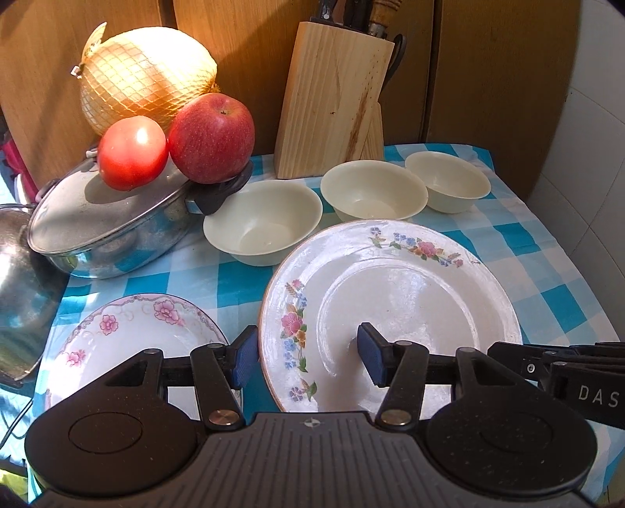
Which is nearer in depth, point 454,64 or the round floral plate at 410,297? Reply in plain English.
The round floral plate at 410,297 is nearer the lens.
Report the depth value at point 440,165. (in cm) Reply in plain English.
Somewhere near 35.8 centimeters.
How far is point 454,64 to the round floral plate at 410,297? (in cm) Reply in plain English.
I get 41.0 centimeters.
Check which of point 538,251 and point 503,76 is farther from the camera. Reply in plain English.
Point 503,76 is farther.
